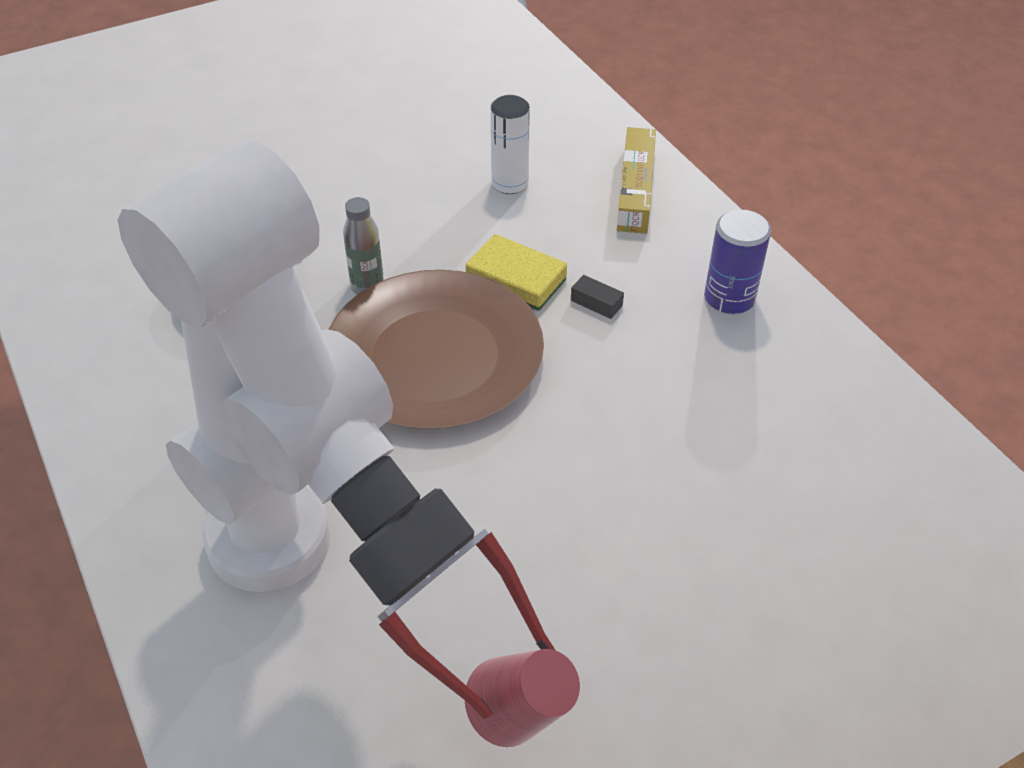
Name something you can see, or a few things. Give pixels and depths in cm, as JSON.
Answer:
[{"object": "cup", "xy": [522, 695], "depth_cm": 88.2}, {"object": "box", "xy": [636, 181], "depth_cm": 153.7}]

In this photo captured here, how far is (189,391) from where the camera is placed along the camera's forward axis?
1.332 m

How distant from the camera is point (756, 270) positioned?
53.85 inches

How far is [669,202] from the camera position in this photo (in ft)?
5.152

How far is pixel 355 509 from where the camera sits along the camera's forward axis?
914 mm

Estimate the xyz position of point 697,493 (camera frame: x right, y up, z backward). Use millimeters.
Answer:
(204, -121, -1233)

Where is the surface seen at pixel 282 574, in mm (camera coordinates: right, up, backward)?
(-232, -192, -1130)

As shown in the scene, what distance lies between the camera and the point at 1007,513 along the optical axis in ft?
3.988

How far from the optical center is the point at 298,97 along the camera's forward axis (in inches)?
68.54

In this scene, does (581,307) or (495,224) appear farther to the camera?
(495,224)

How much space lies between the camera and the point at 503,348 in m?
1.371

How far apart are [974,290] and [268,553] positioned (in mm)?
1989

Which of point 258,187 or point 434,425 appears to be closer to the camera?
point 258,187

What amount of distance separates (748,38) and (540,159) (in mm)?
1920

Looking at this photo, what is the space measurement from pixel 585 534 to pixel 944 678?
1.245 ft

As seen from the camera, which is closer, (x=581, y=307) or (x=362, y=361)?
(x=362, y=361)

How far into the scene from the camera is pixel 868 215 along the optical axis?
2760mm

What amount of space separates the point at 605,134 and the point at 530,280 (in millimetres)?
373
